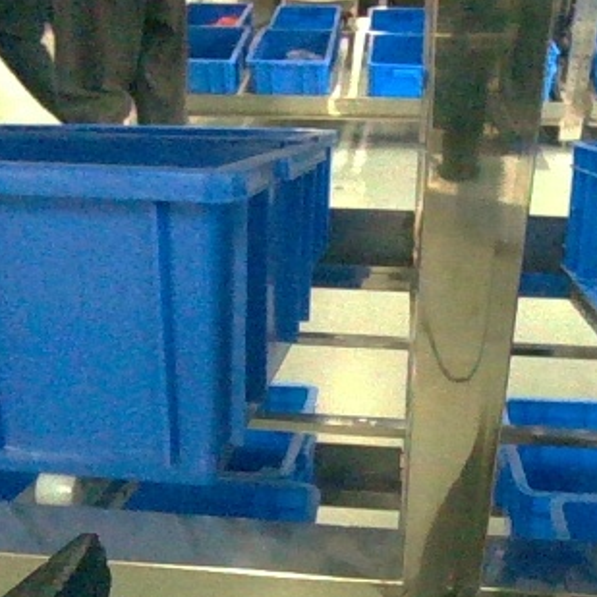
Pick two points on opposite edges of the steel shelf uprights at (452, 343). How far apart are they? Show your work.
True span ≈ 4.0 cm
Opposite edges: (411, 339), (511, 350)
Span in the image = √((511 - 411)² + (350 - 339)²) = 101 px
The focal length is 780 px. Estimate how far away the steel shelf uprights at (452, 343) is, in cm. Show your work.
Distance = focal length · true span / span in the image = 780 · 4.0 / 101 = 30.9 cm
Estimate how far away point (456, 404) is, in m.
0.332
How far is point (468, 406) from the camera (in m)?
0.332
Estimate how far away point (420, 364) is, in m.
0.325
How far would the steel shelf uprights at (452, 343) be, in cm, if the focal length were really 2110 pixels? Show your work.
Distance = focal length · true span / span in the image = 2110 · 4.0 / 101 = 83.6 cm
